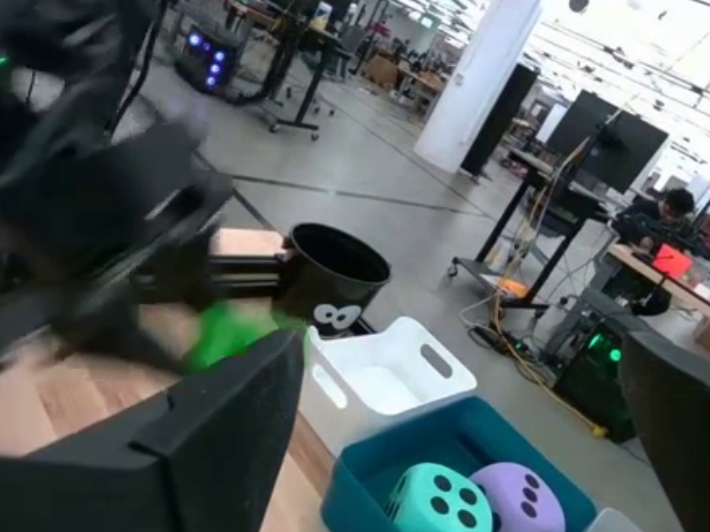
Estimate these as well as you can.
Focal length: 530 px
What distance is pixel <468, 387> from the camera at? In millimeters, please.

It's 621 millimeters away.

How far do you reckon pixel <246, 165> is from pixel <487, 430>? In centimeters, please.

They're about 352.1 centimeters apart.

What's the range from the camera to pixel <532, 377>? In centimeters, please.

Looks like 299.3 centimeters.

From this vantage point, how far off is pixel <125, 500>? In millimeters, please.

55 millimeters, roughly.

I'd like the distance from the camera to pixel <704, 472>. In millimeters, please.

It's 75 millimeters away.

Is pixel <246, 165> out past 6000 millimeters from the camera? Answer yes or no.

no

